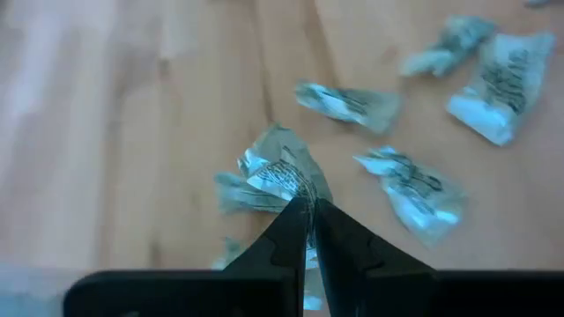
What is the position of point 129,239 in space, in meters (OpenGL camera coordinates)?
(-0.096, -0.048, -0.174)

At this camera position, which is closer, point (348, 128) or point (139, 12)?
point (348, 128)

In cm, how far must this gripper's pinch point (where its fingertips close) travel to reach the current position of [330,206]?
1.4

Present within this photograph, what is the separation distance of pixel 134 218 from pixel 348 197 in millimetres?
133

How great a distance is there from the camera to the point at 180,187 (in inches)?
6.98

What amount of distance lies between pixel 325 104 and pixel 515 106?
0.087m

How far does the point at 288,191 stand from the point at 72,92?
0.814 ft

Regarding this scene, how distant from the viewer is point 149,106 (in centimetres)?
21.3

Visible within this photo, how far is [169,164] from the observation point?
18.7 cm

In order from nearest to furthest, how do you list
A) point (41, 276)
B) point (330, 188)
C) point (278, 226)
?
point (278, 226) → point (330, 188) → point (41, 276)

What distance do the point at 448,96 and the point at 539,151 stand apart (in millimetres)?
47

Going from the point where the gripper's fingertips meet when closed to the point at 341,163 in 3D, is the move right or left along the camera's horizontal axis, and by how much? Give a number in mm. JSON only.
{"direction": "right", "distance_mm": 20}

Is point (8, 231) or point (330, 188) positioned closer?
point (330, 188)

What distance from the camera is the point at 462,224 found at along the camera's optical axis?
12.5 cm

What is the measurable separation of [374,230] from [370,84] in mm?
83

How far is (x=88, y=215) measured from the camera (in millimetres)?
191

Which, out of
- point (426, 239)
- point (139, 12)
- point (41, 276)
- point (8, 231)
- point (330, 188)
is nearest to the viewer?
point (426, 239)

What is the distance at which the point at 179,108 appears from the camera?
0.203 m

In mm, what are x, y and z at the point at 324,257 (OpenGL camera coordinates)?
(12, -29, -86)

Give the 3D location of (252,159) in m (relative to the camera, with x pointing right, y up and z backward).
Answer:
(-0.013, 0.001, -0.113)

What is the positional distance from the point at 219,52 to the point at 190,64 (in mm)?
25

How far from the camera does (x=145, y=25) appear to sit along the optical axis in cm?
25.5

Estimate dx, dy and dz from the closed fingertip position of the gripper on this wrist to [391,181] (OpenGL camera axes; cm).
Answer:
(4.0, 0.9, -2.3)

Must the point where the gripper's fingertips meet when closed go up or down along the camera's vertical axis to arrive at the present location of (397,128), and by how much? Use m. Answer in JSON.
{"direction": "up", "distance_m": 0.036}

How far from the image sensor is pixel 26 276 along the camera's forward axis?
18.7 centimetres

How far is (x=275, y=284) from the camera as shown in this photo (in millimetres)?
35

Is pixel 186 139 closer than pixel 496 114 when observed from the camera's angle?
No
